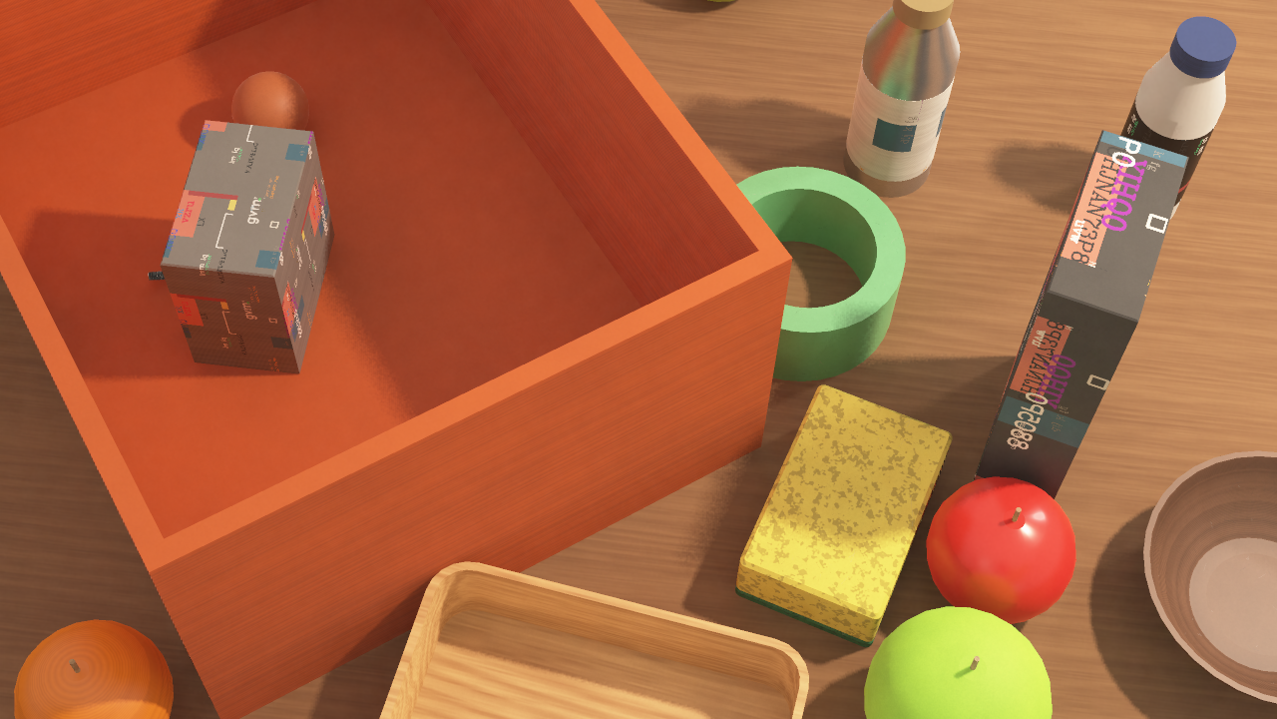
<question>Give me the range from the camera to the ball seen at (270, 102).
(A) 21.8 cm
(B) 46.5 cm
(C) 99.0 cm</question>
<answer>C</answer>
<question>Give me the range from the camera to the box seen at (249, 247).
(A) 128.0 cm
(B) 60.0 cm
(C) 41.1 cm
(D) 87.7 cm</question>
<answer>D</answer>
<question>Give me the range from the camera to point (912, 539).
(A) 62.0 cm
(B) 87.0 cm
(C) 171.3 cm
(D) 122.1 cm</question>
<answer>B</answer>
